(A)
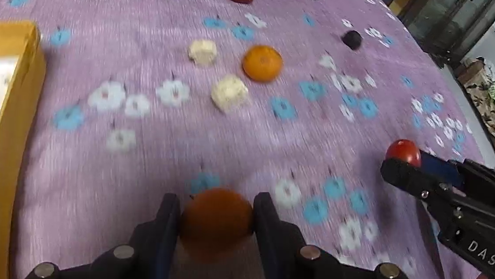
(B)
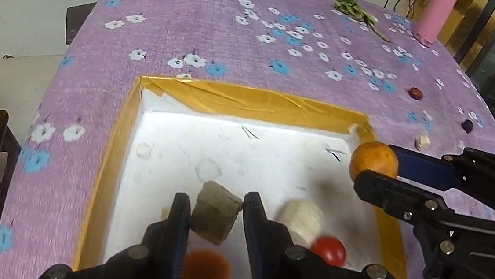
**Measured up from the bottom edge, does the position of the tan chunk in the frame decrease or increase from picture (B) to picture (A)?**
increase

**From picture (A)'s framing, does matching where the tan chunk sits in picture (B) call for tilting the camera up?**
yes

